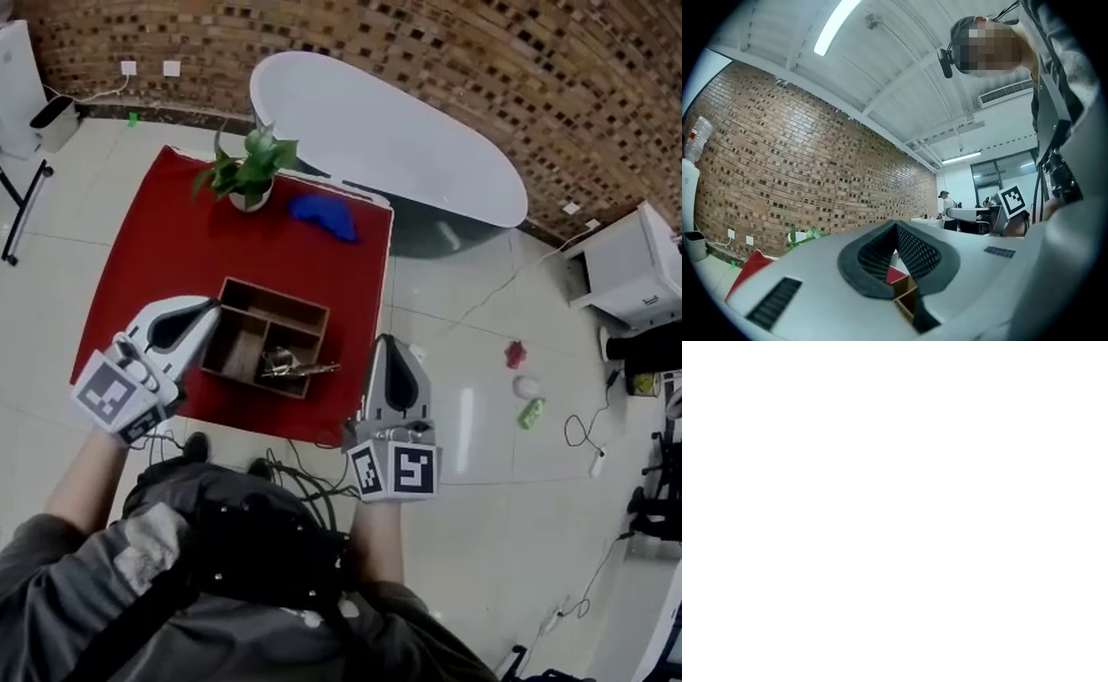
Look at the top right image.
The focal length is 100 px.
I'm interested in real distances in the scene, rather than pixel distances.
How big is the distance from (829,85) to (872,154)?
1.790m

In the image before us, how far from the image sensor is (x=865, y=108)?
198.4 centimetres

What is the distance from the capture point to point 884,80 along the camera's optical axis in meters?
1.556

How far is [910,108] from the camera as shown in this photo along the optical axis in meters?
2.142

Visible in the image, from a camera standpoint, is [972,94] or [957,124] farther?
[957,124]

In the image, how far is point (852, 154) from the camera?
1.648m

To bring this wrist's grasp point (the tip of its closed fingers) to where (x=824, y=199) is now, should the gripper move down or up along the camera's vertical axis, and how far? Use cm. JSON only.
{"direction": "down", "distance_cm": 36.1}

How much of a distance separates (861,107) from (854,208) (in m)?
2.203

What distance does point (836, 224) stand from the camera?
119.3cm

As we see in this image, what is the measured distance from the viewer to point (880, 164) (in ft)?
6.882

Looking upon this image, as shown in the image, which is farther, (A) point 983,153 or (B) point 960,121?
(A) point 983,153

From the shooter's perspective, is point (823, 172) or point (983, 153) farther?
point (983, 153)

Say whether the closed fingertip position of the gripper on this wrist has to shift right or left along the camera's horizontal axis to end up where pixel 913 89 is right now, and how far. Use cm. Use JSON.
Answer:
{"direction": "right", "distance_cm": 33.7}

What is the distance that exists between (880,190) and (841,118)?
154.8 cm

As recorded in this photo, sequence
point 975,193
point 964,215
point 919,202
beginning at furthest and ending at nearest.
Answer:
point 975,193 > point 919,202 > point 964,215

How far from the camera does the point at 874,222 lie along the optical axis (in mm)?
1671

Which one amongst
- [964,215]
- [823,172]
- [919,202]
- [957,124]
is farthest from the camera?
[919,202]

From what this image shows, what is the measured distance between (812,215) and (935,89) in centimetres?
284.6

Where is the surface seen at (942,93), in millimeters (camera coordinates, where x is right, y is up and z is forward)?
(953, 1553, 1673)

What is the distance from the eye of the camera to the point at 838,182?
4.445 ft

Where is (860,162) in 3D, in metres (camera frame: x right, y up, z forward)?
(-0.628, 0.103, 1.737)

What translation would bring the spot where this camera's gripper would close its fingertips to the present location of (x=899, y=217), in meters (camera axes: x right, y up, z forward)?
(0.084, -1.070, 2.072)

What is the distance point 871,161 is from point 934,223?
2151mm

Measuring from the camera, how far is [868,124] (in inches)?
82.00

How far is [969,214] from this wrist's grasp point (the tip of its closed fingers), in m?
0.209

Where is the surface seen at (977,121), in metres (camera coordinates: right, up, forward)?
(1.799, 1.037, 1.740)

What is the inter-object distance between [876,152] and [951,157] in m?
3.490
